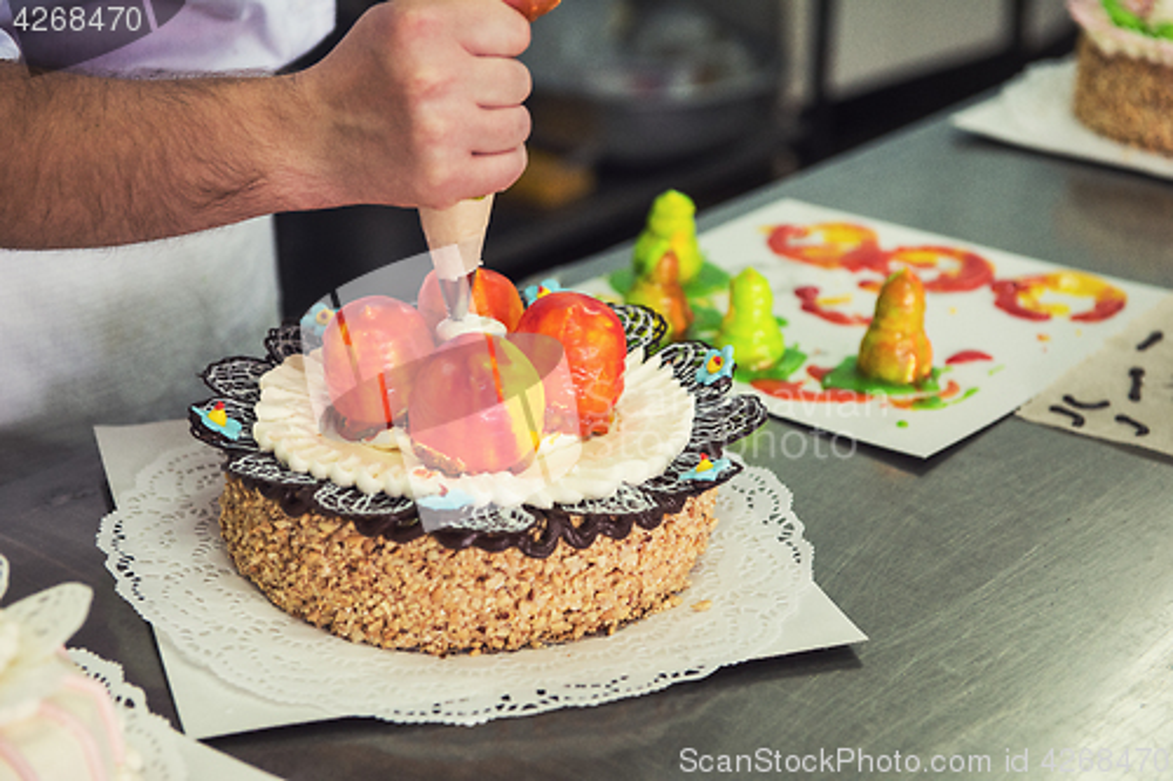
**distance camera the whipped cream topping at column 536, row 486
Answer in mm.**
794 millimetres

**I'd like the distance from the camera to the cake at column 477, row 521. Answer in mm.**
776 millimetres

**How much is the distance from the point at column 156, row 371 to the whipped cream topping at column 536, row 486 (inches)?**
17.0 inches

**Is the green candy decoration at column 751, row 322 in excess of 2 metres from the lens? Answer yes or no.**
No

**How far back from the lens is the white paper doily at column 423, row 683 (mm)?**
780 millimetres

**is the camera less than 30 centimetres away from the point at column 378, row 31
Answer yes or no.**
No

